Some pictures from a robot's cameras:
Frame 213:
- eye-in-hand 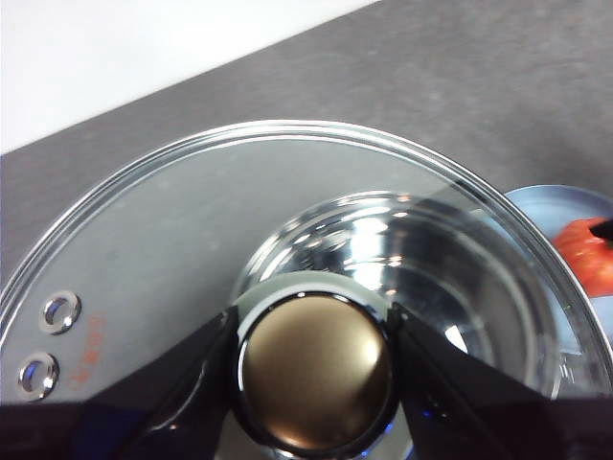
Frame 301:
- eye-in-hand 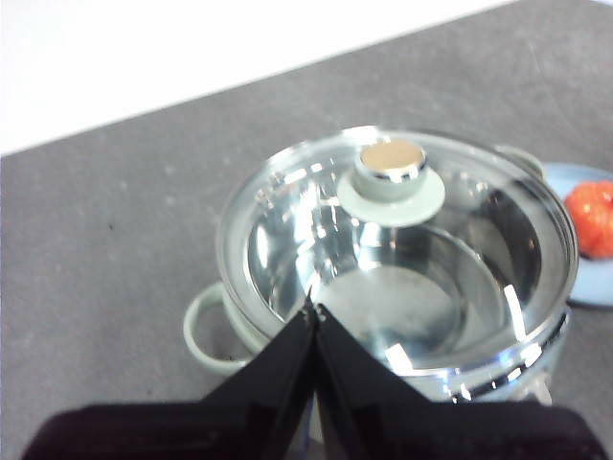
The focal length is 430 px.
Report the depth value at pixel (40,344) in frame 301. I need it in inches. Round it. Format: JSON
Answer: {"value_in": 17}
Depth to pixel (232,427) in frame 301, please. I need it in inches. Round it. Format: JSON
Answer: {"value_in": 2}
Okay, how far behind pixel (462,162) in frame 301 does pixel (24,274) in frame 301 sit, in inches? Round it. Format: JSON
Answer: {"value_in": 5}
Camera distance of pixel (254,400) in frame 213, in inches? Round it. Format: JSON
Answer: {"value_in": 4}
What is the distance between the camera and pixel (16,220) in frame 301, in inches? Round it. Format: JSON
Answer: {"value_in": 23}
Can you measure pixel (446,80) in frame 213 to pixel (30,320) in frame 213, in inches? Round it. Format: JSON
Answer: {"value_in": 26}
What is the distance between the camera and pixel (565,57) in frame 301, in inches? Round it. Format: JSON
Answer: {"value_in": 29}
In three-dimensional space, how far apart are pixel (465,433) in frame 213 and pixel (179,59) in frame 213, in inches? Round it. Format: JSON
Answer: {"value_in": 29}
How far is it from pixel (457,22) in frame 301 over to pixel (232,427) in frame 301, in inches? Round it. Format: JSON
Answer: {"value_in": 40}
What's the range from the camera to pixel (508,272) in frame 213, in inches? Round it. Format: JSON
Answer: {"value_in": 7}
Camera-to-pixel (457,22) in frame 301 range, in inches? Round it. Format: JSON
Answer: {"value_in": 35}
